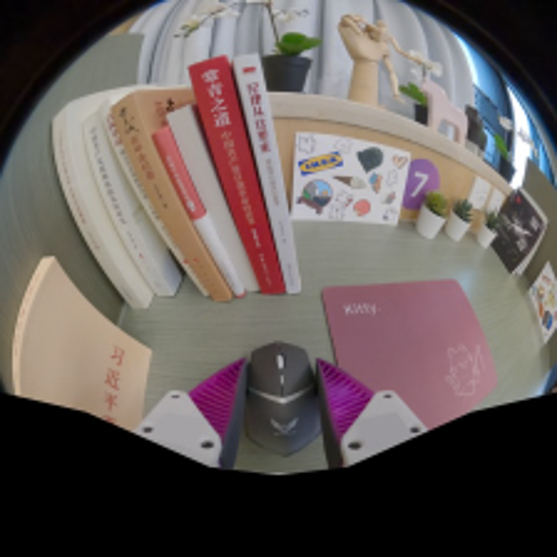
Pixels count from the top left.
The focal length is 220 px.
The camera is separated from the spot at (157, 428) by 6.3 centimeters.
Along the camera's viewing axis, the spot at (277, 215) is 17.7 centimeters out.
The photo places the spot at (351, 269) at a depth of 29.1 centimeters.
